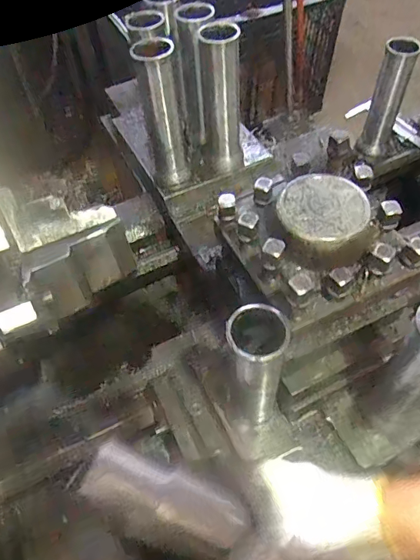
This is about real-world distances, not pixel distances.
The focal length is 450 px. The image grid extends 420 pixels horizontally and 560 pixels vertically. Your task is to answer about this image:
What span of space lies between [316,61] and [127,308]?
150.5 centimetres

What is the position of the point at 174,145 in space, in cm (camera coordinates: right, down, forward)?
(-4.9, -18.4, 60.8)

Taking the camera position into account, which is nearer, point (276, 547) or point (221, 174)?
point (276, 547)

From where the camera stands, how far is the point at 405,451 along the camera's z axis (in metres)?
0.466

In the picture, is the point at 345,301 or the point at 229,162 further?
the point at 229,162

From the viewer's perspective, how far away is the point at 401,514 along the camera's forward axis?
0.291m

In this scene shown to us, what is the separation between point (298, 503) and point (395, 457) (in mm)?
201

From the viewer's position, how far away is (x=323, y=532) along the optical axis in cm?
29.1

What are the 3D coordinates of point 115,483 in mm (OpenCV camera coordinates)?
(-69, 149, 325)

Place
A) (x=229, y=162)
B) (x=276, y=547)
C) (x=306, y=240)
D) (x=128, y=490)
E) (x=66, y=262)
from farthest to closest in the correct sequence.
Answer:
(x=229, y=162) → (x=66, y=262) → (x=306, y=240) → (x=128, y=490) → (x=276, y=547)

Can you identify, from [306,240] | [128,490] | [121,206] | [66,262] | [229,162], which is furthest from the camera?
[121,206]

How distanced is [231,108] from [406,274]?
12.98 inches

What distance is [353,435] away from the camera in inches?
18.83

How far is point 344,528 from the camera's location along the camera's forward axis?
0.950ft

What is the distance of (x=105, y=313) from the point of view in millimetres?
723

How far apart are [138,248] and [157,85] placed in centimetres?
24.4

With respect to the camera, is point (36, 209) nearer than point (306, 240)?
No

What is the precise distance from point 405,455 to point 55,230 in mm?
434

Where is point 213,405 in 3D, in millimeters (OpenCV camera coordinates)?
(4, 146, 521)

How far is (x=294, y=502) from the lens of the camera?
31.2 cm

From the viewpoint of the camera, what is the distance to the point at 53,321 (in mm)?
424

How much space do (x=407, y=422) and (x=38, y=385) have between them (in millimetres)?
499

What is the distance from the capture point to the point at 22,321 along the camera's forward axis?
15.63 inches
